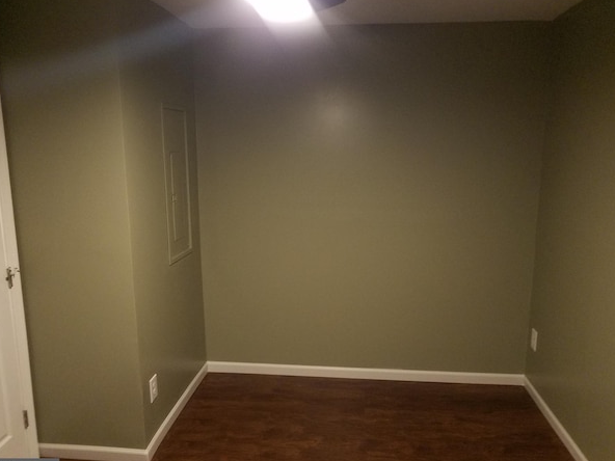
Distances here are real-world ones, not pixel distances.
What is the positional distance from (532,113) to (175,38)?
2.18m

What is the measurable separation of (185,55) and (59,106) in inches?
38.1

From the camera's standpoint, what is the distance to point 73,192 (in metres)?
2.21

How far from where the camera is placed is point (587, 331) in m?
2.29

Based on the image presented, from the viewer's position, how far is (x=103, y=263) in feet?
7.38

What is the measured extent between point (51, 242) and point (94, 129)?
596 mm

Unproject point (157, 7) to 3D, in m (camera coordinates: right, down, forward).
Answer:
(-0.77, -1.15, 2.43)

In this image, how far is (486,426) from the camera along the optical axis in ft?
8.82

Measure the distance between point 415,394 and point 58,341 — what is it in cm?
214

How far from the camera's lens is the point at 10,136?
219cm

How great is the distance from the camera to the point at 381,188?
9.93 feet

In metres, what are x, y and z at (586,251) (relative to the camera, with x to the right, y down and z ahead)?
(1.39, 0.11, 2.31)

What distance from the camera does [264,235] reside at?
125 inches

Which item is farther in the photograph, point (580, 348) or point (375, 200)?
point (375, 200)

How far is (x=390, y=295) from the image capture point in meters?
3.14

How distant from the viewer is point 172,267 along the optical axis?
2.73m

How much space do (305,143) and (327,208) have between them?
442mm

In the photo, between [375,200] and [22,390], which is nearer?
[22,390]

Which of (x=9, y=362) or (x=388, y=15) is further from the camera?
(x=388, y=15)

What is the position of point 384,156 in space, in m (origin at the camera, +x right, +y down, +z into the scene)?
(0.50, -0.48, 2.99)

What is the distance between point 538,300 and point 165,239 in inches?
90.1
